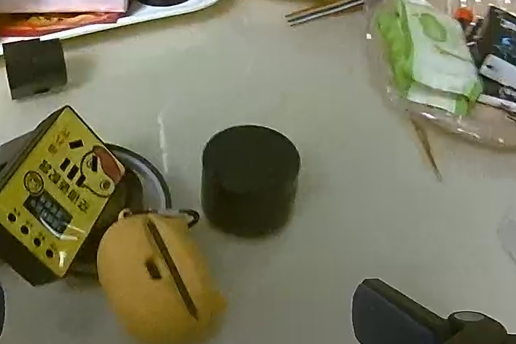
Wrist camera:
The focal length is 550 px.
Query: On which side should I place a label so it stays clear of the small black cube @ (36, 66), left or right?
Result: Right.
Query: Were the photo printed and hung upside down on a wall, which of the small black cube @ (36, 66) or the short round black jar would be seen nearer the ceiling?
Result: The short round black jar.
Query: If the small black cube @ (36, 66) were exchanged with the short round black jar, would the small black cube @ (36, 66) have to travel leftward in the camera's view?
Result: No.
